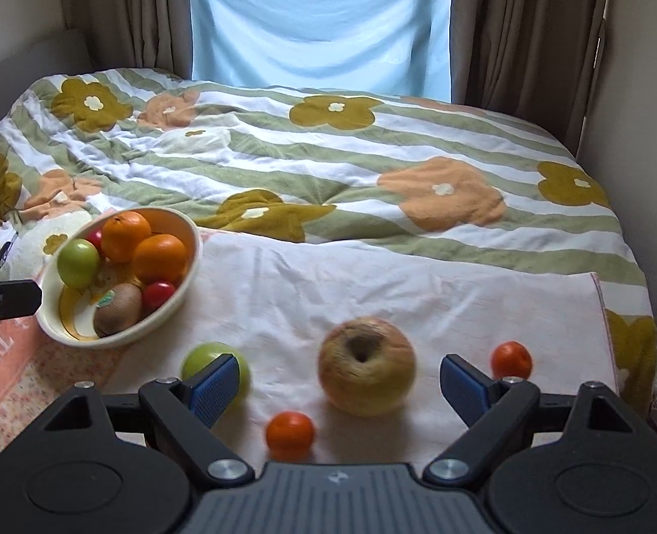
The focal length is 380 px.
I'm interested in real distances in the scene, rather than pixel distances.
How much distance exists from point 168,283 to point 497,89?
1.356m

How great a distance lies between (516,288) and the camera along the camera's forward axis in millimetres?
362

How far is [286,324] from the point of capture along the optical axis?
1.103 ft

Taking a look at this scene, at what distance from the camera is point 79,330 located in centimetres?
32.0

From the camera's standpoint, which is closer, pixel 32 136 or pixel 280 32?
pixel 32 136

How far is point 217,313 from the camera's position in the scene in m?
0.345

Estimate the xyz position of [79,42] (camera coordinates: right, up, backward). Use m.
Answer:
(-1.139, 1.021, -1.205)

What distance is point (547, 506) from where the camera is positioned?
0.042 metres

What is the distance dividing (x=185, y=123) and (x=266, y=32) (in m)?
0.625

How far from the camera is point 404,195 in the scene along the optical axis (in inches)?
31.18

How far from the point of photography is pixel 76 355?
0.305 metres

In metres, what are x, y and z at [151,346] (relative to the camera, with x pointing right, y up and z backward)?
(-0.164, -0.073, -0.316)

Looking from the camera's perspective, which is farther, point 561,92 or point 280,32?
point 280,32

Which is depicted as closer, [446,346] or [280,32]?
[446,346]

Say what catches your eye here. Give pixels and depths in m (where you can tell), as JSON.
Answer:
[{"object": "yellowish apple", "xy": [366, 366], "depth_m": 0.245}, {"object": "green fruit", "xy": [199, 358]}]

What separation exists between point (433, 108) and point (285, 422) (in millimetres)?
1123

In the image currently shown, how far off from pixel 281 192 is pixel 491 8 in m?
1.029

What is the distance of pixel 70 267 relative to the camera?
13.12 inches
